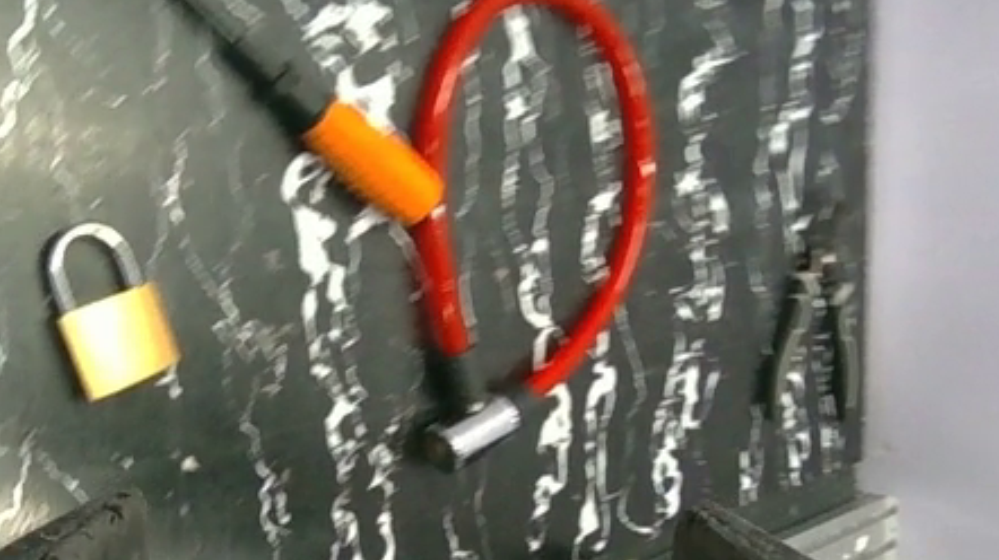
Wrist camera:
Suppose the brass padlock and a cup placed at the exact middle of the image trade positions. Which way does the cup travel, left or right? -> left
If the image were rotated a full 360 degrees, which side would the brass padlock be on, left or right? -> left
